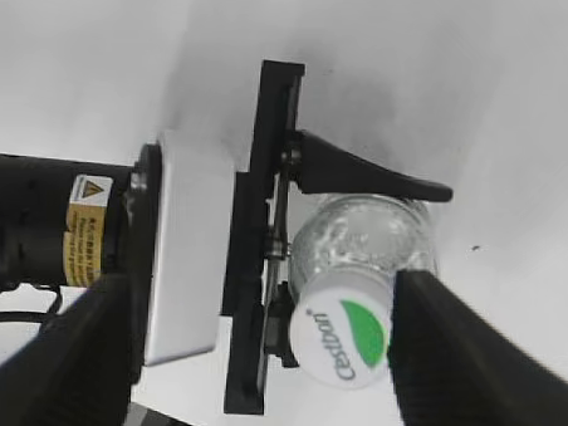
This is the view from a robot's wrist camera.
- the cap at (343, 342) in-plane gripper correction: 2.3 cm right; 3.9 cm down
- the cap at (343, 342) along-axis offset from fingertips: 4.1 cm
- the bottle at (361, 241) side-to-side offset from the gripper axis: 3.9 cm right
